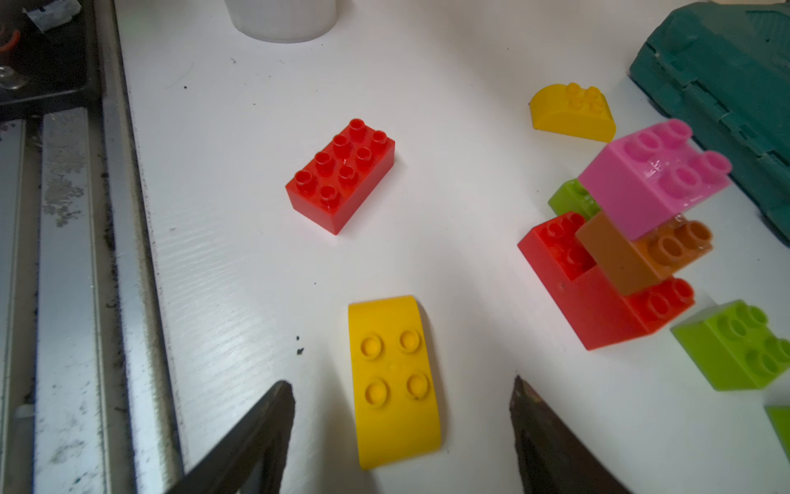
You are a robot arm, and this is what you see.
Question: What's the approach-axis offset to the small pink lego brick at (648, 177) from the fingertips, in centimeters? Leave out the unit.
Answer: 3.3

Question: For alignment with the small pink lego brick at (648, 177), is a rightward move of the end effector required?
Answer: yes

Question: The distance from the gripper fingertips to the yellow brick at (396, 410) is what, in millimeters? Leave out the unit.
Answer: 15

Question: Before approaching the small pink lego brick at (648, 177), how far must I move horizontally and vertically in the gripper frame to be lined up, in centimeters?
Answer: 8.5 to the right / 6.4 up

